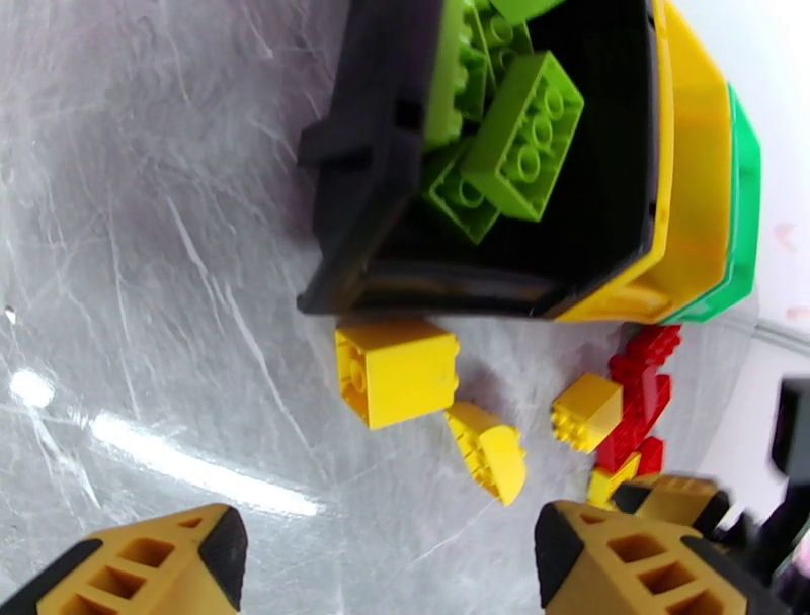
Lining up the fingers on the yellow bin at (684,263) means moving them 186 mm to the right and 13 mm up.
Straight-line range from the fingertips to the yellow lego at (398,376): 72 mm.
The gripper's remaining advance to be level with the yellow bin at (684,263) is 154 mm.
